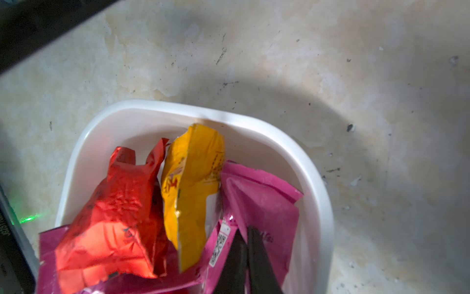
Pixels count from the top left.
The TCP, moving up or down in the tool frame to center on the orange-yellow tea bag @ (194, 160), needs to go 4.4 centimeters up.
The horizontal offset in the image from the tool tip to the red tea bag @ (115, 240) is 6.0 centimeters left.
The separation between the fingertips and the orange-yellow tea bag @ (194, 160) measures 5.0 centimeters.
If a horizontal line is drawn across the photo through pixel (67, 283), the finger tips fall above it.
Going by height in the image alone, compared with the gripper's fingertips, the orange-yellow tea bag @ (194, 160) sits higher.
